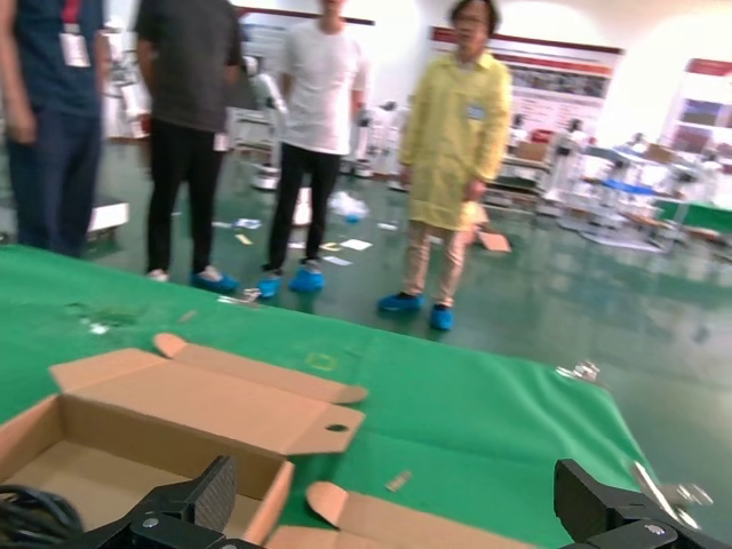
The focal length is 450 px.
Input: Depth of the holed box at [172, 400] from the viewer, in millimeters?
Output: Around 467 millimeters.
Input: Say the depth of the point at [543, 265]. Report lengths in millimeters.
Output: 4005 millimeters or so.
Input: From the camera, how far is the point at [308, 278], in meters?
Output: It's roughly 2.730 meters from the lens.
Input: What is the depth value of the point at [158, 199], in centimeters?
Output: Maybe 215.9 centimeters.
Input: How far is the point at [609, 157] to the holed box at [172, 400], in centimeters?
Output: It's about 579.0 centimeters.
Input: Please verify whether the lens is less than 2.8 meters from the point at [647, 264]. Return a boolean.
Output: false
